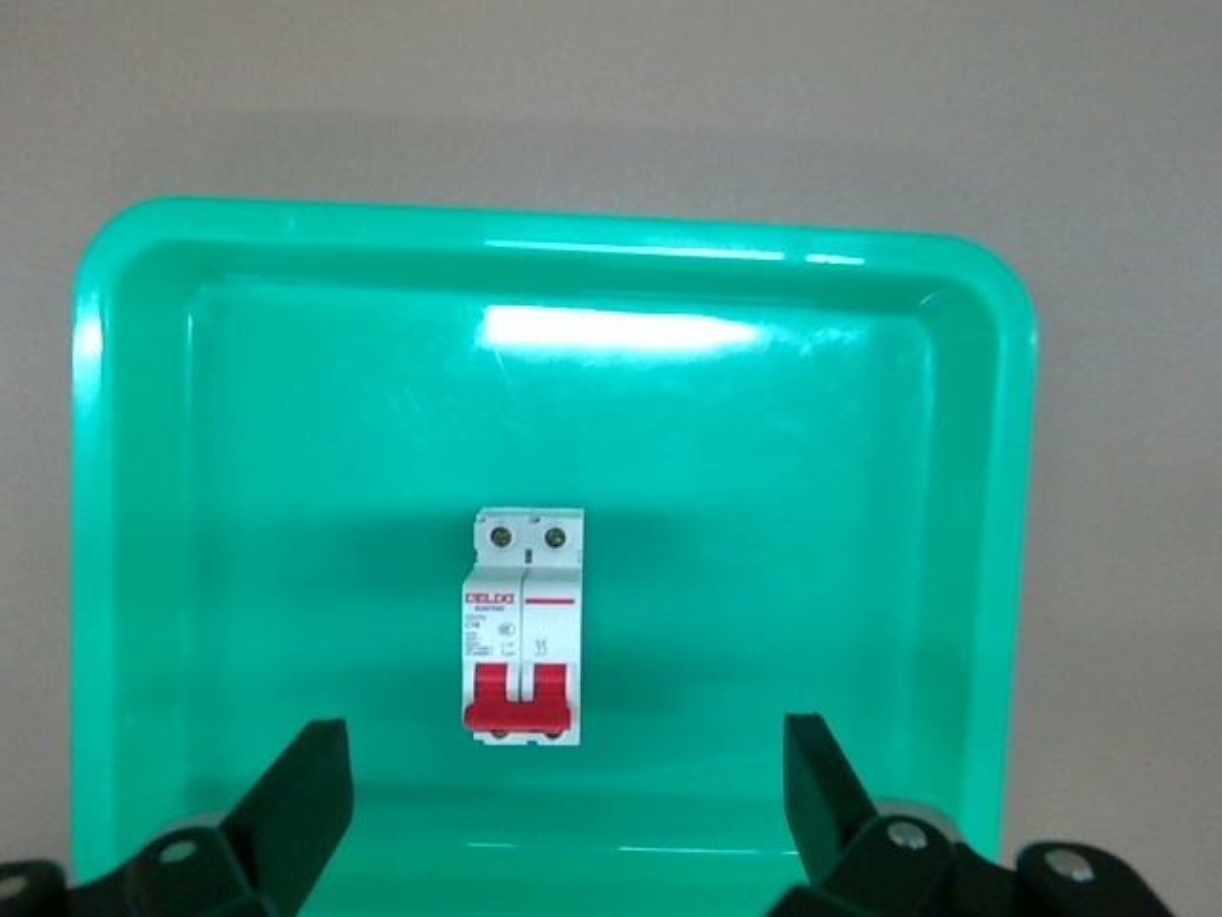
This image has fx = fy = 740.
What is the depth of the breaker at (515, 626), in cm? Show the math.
Real size ≈ 3.5 cm
Opposite edges: (463, 626), (579, 626)
Size in the image = 579 − 463 = 116 px
Distance from the camera = focal length × real size ÷ size in the image = 740 × 3.5 ÷ 116 = 22.3 cm
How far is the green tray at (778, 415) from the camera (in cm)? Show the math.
Real size ≈ 33.0 cm
Opposite edges: (74, 548), (1017, 586)
Size in the image = √((1017 − 74)² + (586 − 548)²) = 944 px
Distance from the camera = focal length × real size ÷ size in the image = 740 × 33.0 ÷ 944 = 25.9 cm
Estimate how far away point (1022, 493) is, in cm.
25.8
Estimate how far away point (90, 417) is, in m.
0.250
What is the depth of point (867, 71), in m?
0.278
